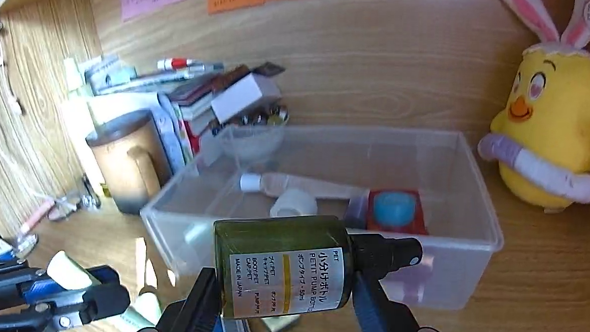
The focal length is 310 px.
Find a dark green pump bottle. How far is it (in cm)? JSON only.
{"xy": [278, 266], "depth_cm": 10.8}
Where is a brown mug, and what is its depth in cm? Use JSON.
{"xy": [127, 146], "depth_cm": 31.0}
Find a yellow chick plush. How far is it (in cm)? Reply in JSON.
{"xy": [547, 128], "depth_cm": 20.1}
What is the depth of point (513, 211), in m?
0.265
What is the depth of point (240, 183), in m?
0.355
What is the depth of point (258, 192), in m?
0.357
